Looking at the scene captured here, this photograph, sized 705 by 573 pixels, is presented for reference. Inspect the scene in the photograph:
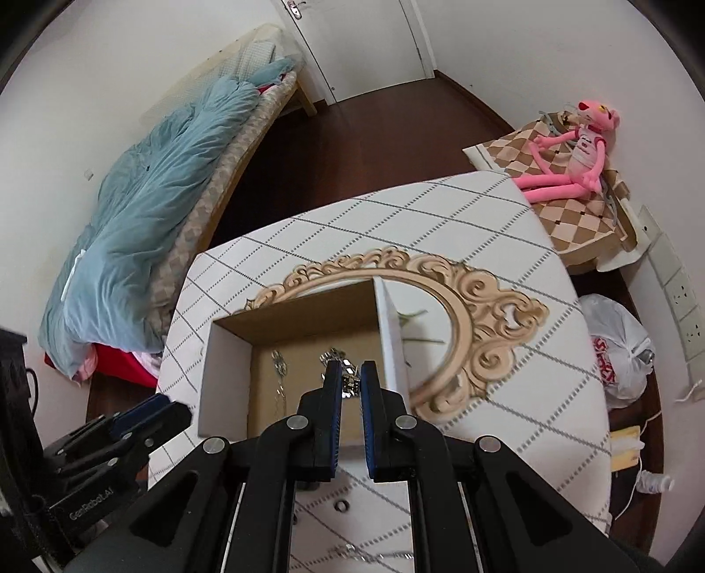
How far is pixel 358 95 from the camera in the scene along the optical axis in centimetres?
178.5

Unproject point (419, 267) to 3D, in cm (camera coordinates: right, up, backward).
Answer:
(7.2, 3.4, -27.9)

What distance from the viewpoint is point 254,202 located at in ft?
4.518

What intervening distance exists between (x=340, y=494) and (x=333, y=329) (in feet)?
0.527

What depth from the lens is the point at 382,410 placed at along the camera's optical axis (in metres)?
0.082

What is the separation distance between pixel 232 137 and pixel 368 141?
783 mm

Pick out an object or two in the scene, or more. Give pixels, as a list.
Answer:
- thin chain (353, 551)
- box (392, 335)
- small black ring (342, 505)
- pink plush toy (573, 146)

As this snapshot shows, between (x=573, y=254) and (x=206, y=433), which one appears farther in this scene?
(x=573, y=254)

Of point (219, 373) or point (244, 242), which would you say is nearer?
point (219, 373)

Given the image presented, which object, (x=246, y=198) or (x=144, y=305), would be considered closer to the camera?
(x=144, y=305)

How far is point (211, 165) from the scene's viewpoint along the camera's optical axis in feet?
2.227

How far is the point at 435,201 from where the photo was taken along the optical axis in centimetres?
31.6

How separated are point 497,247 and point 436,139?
1162 mm

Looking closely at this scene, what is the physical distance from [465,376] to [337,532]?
181mm

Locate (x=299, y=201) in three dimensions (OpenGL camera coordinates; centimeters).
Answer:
(-24.1, 46.1, -120.9)

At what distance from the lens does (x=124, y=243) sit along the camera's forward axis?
412 mm

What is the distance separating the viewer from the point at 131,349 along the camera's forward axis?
39.9 cm

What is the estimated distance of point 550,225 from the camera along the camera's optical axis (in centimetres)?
47.6
